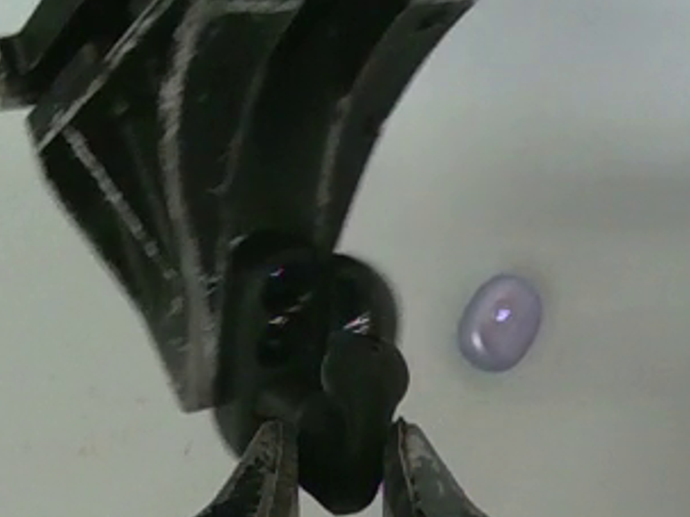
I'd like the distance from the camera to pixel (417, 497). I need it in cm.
~10.5 cm
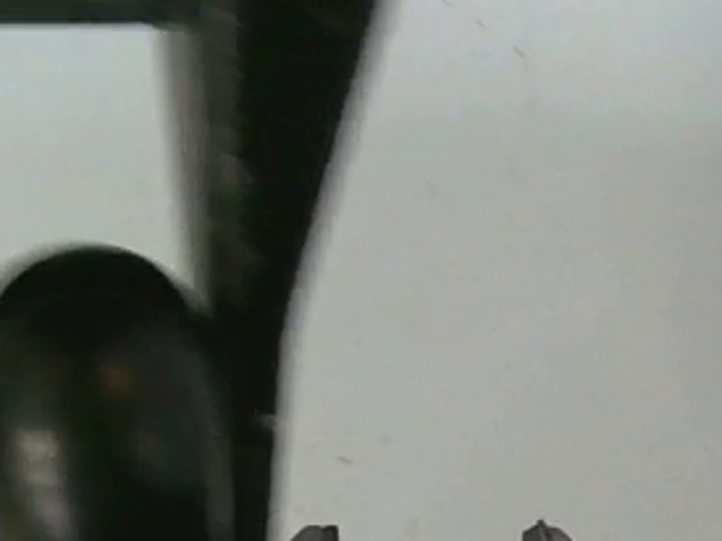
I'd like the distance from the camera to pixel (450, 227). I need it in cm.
~44.7 cm
